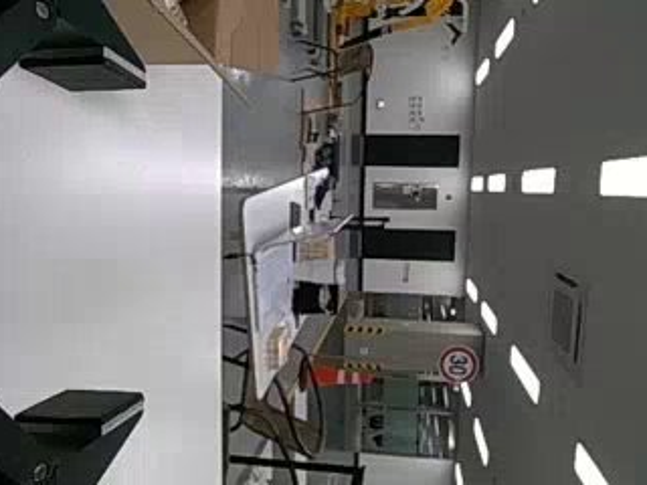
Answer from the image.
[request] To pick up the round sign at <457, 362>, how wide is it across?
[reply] 439 mm
